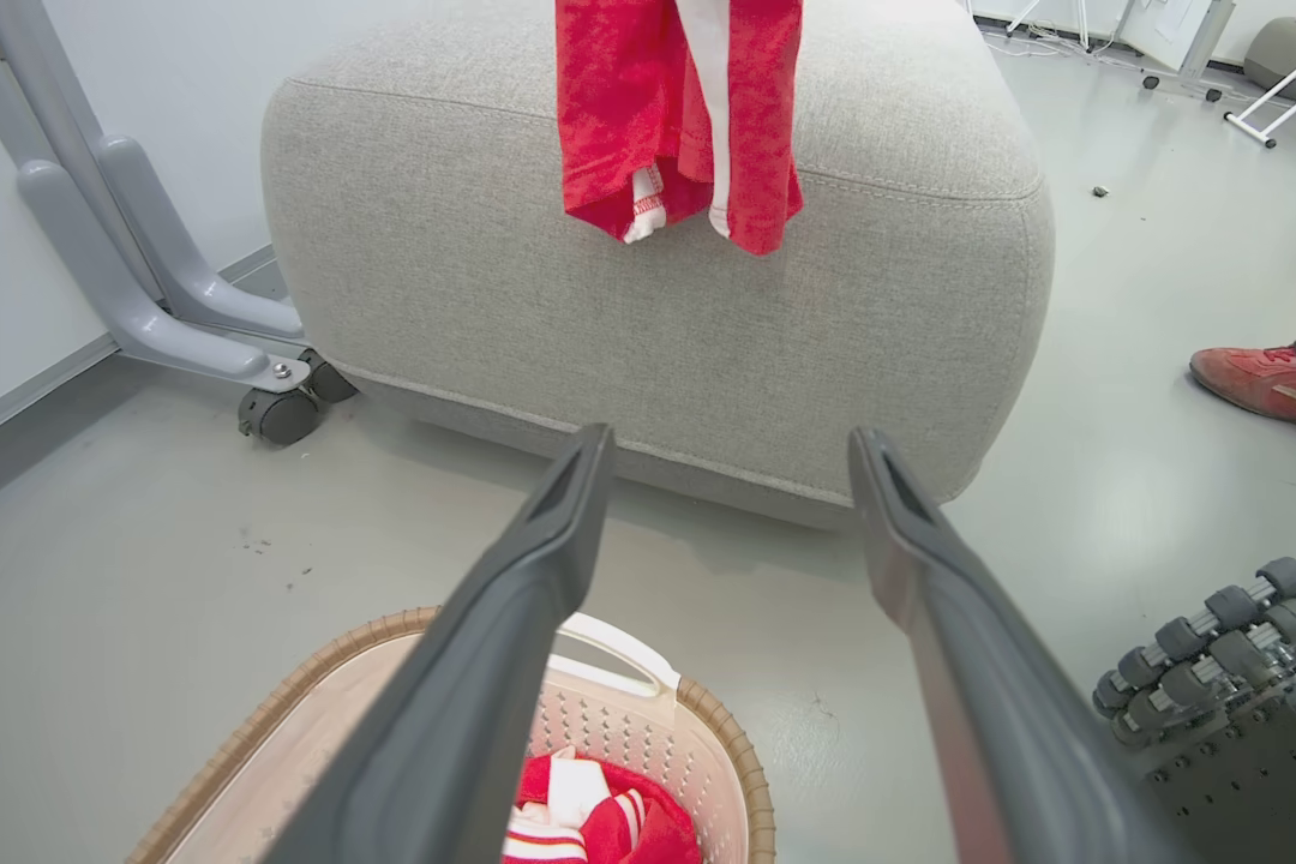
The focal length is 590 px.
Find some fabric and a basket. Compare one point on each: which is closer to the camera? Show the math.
Fabric: at (737, 352), depth ≈ 35.8 cm
Basket: at (651, 724), depth ≈ 29.9 cm
Comparison: 29.9 < 35.8
Closer to the camera: basket
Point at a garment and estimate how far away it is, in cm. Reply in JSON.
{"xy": [641, 67], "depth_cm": 26.0}
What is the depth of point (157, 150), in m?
0.535
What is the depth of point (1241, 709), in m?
0.313
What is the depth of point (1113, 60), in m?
2.876
